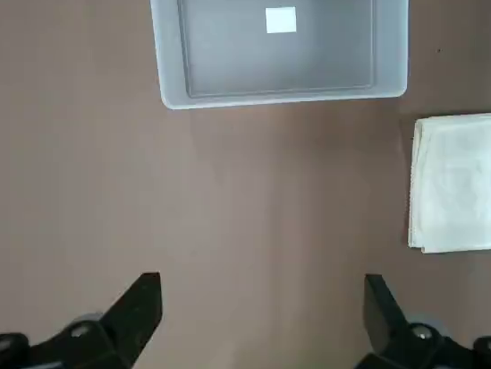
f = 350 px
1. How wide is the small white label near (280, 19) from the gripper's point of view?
4.5 cm.
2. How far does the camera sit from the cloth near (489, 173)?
58.1 cm.
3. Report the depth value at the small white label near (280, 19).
53.1 cm.
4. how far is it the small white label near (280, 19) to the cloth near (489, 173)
42.8 cm.
